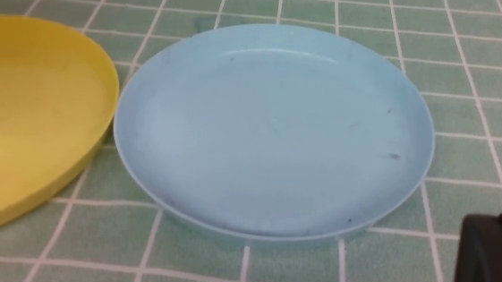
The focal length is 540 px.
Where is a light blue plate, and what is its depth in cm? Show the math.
Position in the image: (274, 130)
Edge pixels: (114, 132), (433, 132)
Size in pixels = 433 - 114 = 319 px
Physical size ~ 19.0 cm
Distance from the camera = focal length * physical size / size in pixels = 540 * 19.0 / 319 = 32.2 cm
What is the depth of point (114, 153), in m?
0.317
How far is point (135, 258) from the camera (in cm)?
26.9
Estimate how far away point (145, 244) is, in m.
0.274
